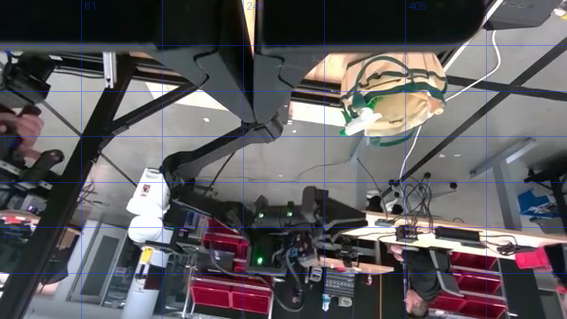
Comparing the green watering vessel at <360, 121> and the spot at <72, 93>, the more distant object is the spot at <72, 93>.
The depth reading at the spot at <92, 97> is 2.49 m.
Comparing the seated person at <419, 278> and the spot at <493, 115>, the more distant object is the seated person at <419, 278>.
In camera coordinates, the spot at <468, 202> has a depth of 3.54 m.
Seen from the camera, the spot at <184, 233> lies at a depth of 3.79 m.
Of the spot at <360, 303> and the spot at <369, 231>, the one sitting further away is the spot at <360, 303>.
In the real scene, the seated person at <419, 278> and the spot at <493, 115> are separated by 1.67 m, point to point.
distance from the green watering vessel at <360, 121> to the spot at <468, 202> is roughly 3.71 m
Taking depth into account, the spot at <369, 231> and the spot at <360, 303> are 2.89 m apart.
